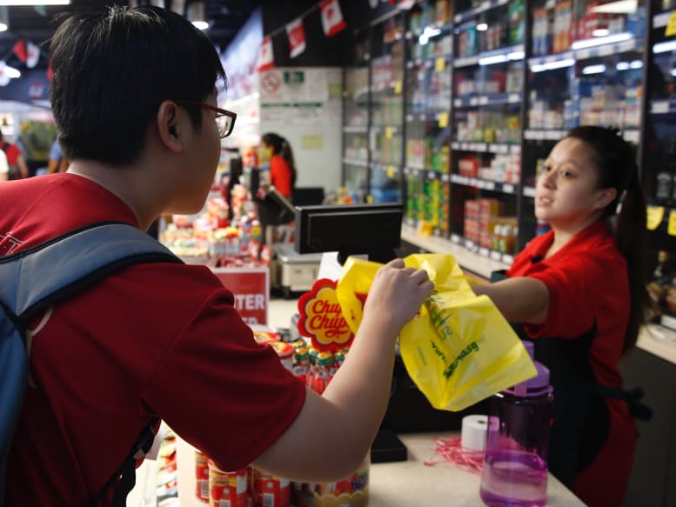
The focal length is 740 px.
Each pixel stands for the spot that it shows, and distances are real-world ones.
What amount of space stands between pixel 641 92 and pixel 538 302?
184 centimetres

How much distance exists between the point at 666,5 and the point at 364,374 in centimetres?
284

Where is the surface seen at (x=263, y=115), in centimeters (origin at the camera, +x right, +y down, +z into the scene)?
(-97, -179, 951)

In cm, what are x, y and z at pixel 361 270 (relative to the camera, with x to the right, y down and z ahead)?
(5, 4, 158)

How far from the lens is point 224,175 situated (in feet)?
18.4

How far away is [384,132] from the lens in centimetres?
803

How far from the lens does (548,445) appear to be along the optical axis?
2159 mm

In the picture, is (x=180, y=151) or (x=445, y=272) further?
(x=445, y=272)

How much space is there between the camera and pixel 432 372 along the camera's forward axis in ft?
4.84

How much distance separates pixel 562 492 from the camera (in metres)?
1.79

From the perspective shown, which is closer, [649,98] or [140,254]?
[140,254]

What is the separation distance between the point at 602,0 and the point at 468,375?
3.19 meters

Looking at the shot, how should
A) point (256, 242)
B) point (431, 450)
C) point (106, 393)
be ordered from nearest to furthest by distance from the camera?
point (106, 393) < point (431, 450) < point (256, 242)

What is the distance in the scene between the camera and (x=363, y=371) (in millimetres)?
1160

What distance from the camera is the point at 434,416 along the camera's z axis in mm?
2103

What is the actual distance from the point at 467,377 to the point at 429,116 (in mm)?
5218

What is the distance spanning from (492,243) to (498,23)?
1546 mm

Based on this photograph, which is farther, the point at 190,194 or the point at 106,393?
the point at 190,194

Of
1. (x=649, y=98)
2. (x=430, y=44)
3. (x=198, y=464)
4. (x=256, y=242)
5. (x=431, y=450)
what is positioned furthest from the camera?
(x=430, y=44)

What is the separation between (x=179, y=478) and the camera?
71.8 inches

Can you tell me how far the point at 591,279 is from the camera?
2.13 meters

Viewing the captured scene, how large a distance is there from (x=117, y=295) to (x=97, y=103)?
0.30m

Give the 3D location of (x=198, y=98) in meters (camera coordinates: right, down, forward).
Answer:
(-0.21, -0.23, 1.12)
